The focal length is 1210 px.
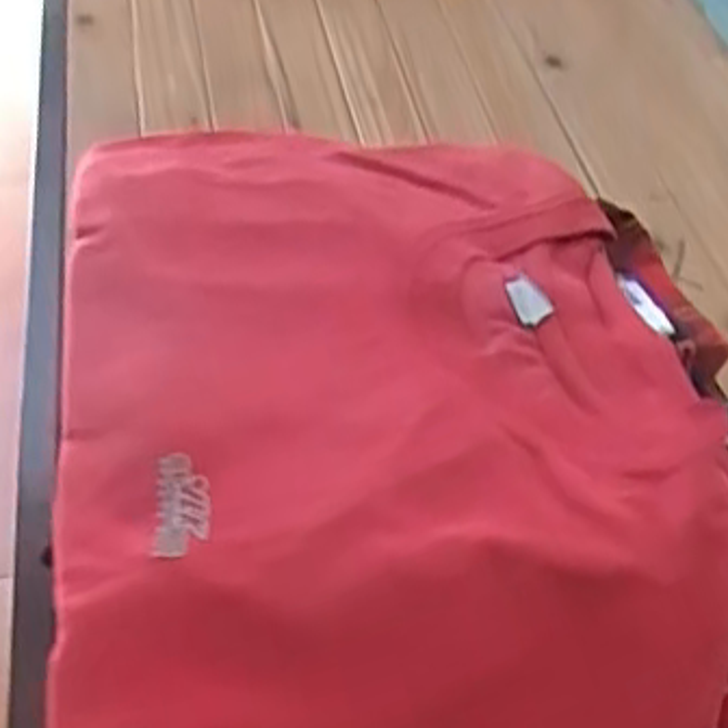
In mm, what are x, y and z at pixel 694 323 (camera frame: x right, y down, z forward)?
(140, -17, 510)

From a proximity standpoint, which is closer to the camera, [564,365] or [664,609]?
[664,609]

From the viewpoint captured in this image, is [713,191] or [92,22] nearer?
[713,191]

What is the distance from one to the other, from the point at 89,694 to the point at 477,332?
205 mm

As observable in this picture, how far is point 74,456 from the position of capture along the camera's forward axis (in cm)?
41.1

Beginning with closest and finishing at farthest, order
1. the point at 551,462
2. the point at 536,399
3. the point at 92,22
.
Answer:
the point at 551,462 → the point at 536,399 → the point at 92,22

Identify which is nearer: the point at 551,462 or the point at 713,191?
the point at 551,462

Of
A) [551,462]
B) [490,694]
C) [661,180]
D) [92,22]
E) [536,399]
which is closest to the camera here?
[490,694]

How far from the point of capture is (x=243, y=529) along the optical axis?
0.38 meters

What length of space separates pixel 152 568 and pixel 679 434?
0.18 meters

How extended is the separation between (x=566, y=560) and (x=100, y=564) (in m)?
0.14

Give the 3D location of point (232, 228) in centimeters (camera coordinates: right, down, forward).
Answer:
(-5.6, -5.8, 52.4)

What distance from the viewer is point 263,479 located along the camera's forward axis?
1.323ft

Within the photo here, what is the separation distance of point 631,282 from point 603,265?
18 millimetres

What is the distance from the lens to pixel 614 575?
0.37 metres

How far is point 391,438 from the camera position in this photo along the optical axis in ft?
1.38

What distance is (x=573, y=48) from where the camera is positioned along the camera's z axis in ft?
3.07

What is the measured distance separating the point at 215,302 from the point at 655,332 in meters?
0.18

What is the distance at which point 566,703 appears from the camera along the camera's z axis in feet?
1.17

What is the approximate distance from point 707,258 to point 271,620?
1.666 ft

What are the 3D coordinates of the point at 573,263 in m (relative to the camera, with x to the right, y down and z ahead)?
(0.092, -0.044, 0.533)

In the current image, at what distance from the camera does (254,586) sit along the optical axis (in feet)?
1.19

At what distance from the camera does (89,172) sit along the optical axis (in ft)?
1.92
